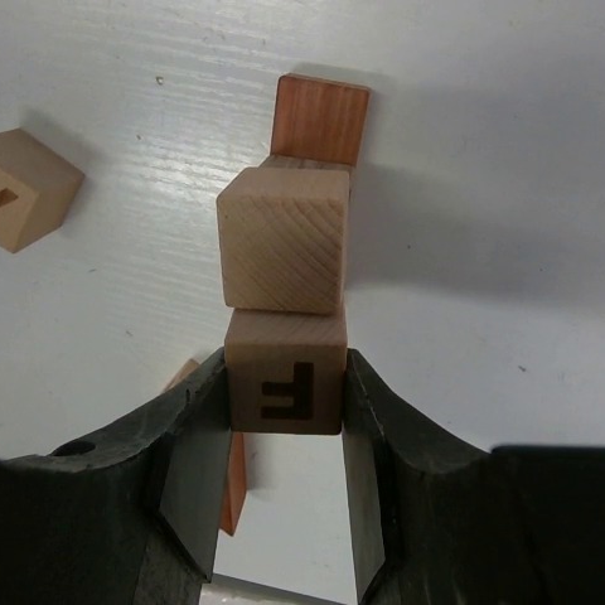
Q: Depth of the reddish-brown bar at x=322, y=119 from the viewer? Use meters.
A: Somewhere near 0.162 m.
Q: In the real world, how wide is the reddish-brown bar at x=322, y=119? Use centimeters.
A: It measures about 3.0 cm.
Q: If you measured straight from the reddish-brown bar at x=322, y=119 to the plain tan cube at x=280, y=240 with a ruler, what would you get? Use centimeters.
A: Looks like 6.3 cm.
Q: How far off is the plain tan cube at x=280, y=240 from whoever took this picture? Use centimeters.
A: Close to 11.8 cm.
